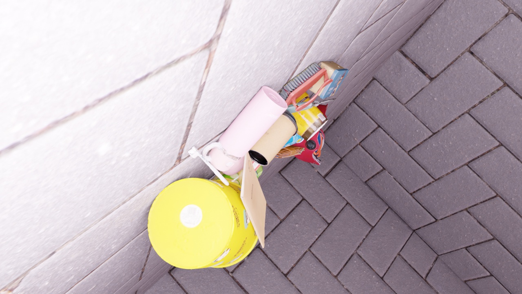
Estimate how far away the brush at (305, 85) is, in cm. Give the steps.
Edge pixels: (286, 103), (326, 70)
Physical size across the view ≈ 12.5 cm
Apparent size = √((326 - 286)² + (103 - 70)²) = 52 px
Focal length ≈ 370 px
Distance from the camera = focal length × physical size / apparent size = 370 × 12.5 / 52 = 88.9 cm
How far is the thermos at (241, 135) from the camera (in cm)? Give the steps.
Edge pixels: (280, 96), (215, 167)
Physical size across the view ≈ 19.8 cm
Apparent size = √((280 - 215)² + (167 - 96)²) = 96 px
Distance from the camera = focal length × physical size / apparent size = 370 × 19.8 / 96 = 76.3 cm
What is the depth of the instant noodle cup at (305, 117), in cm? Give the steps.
Edge pixels: (291, 105), (316, 133)
Physical size across the view ≈ 11.5 cm
Apparent size = √((316 - 291)² + (133 - 105)²) = 38 px
Distance from the camera = focal length × physical size / apparent size = 370 × 11.5 / 38 = 112.0 cm
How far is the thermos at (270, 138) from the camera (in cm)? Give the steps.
Edge pixels: (293, 118), (254, 161)
Physical size across the view ≈ 14.7 cm
Apparent size = √((293 - 254)² + (161 - 118)²) = 58 px
Distance from the camera = focal length × physical size / apparent size = 370 × 14.7 / 58 = 93.8 cm
